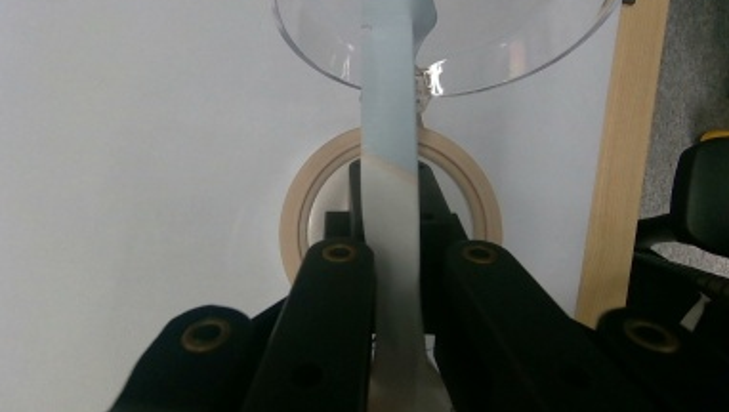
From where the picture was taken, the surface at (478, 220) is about 15.1 cm away.
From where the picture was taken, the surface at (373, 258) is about 7.8 cm away.
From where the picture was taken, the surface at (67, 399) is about 21.5 cm away.
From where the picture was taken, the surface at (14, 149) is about 21.9 cm away.
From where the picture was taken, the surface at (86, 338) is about 21.8 cm away.
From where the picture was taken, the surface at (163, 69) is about 23.0 cm away.
